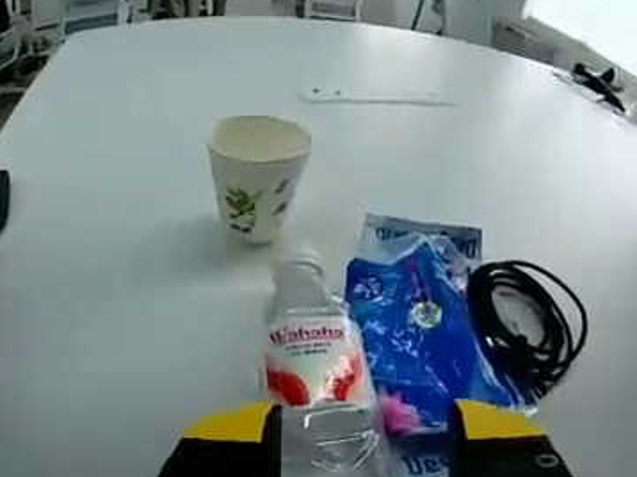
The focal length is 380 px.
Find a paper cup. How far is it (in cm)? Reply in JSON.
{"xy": [269, 182], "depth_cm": 23.7}
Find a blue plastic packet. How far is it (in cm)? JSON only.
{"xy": [427, 360], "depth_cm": 21.6}
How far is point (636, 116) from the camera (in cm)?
130.1
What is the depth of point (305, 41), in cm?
73.7
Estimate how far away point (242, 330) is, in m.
0.226
